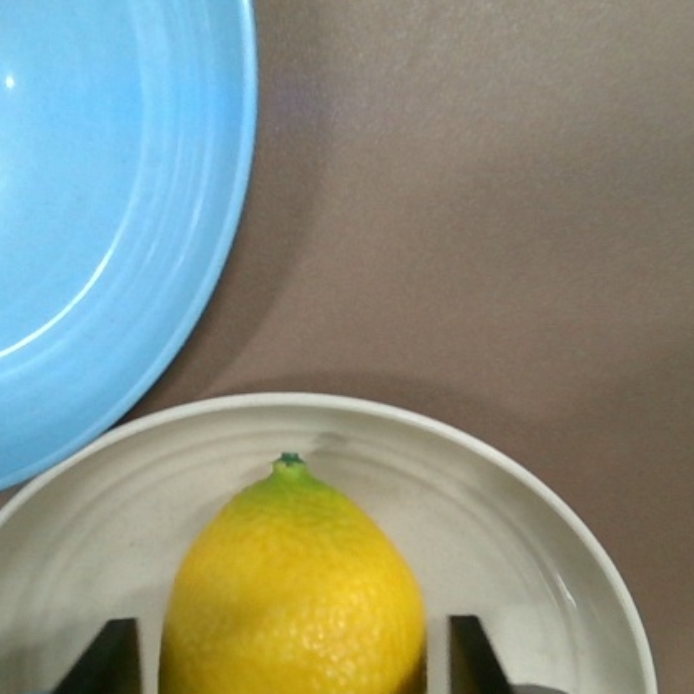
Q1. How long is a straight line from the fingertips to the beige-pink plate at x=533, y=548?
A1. about 7.0 centimeters

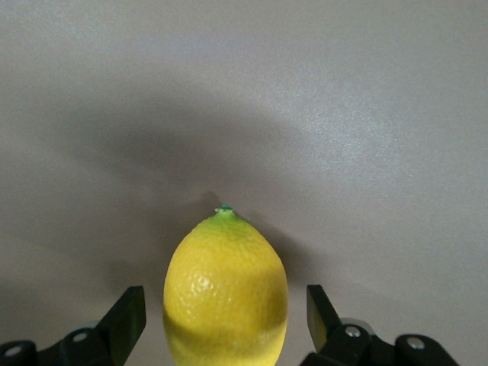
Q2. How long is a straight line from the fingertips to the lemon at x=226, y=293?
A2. about 4.5 centimeters

